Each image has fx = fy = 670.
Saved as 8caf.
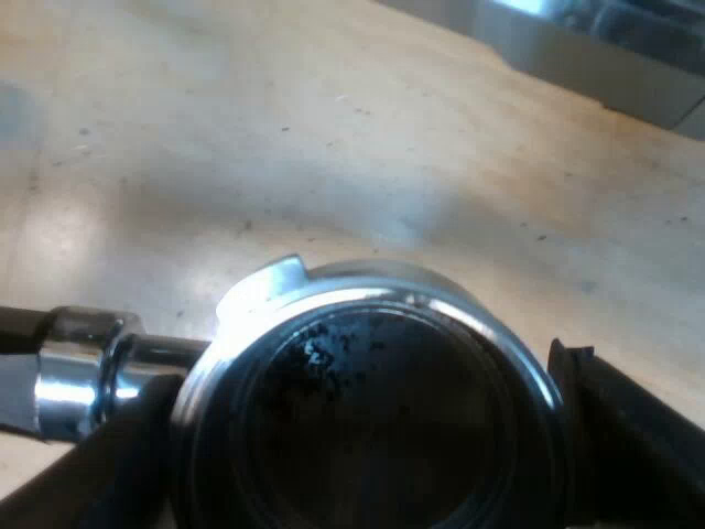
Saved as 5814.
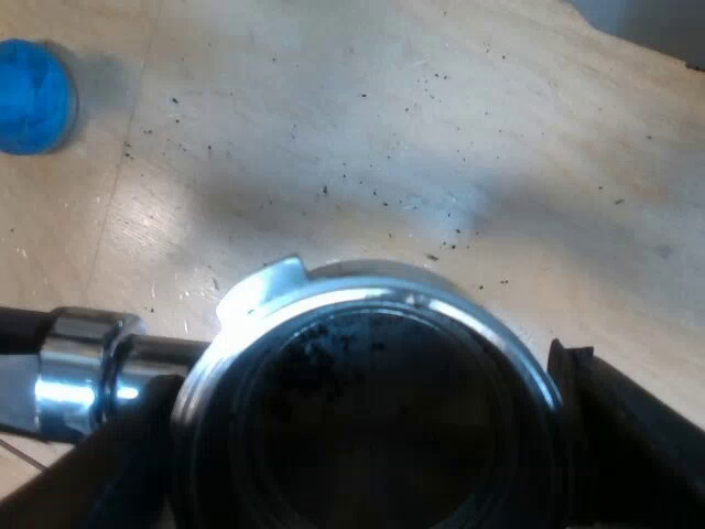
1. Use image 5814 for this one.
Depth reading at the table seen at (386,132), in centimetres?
26.7 cm
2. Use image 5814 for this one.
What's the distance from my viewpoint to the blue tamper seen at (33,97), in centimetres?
29.0 cm
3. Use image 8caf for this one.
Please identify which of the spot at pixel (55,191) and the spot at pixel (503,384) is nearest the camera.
The spot at pixel (503,384)
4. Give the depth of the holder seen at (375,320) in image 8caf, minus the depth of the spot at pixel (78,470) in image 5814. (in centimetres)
3.6 cm
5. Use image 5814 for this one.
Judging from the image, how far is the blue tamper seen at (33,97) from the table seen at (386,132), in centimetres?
15.3 cm
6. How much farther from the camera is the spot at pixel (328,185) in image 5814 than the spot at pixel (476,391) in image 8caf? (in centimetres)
16.0 cm
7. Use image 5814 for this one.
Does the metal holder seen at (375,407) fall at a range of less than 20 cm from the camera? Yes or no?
Yes
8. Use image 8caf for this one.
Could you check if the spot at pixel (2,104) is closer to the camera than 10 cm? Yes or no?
No
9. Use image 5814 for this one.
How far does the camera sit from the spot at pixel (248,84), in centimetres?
28.1 cm
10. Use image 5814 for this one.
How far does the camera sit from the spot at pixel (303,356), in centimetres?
11.7 cm
